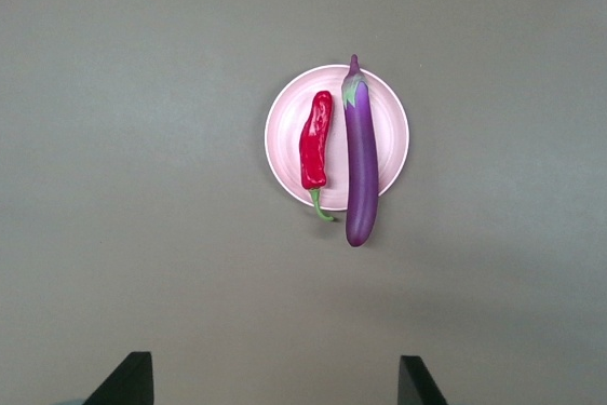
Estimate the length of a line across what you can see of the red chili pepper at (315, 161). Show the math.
Real span: about 15.9 cm
Opposite edges: (315, 95), (316, 212)
Span in pixels = sqrt((316 - 315)^2 + (212 - 95)^2) = 117 px
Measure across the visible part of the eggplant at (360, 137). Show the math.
Real span: about 24.2 cm
Opposite edges: (358, 61), (363, 243)
Span in pixels = sqrt((363 - 358)^2 + (243 - 61)^2) = 182 px
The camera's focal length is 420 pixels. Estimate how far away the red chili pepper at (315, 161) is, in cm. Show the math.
Distance from the camera = focal length * real span / span in pixels = 420 * 15.9 / 117 = 57.1 cm
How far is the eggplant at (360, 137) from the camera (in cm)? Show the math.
Distance from the camera = focal length * real span / span in pixels = 420 * 24.2 / 182 = 55.8 cm
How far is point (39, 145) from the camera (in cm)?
61.5
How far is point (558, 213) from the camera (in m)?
0.606
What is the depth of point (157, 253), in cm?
62.8
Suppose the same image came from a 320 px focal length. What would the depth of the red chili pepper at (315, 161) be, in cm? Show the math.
Distance from the camera = focal length * real span / span in pixels = 320 * 15.9 / 117 = 43.5 cm
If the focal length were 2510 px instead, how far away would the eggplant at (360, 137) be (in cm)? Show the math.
Distance from the camera = focal length * real span / span in pixels = 2510 * 24.2 / 182 = 333.7 cm
